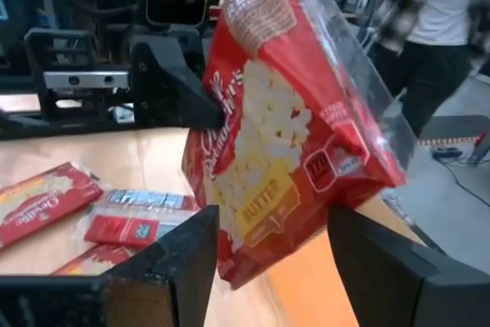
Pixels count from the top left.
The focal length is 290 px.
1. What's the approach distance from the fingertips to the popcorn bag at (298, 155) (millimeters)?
7 mm.
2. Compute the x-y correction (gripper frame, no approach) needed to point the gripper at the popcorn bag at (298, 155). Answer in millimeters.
9 mm to the right; 21 mm up.
